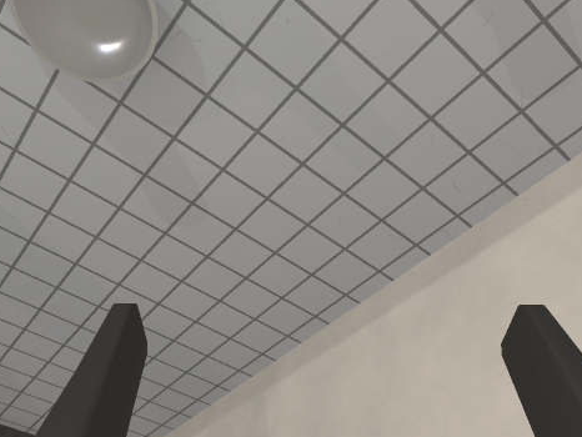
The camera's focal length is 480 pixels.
line length the bowl at x=83, y=6 to pixel x=91, y=297 (cm):
28.5
the bowl at x=83, y=6 distance from lens (cm):
28.6
pixel x=121, y=96 camera depth (cm):
32.9
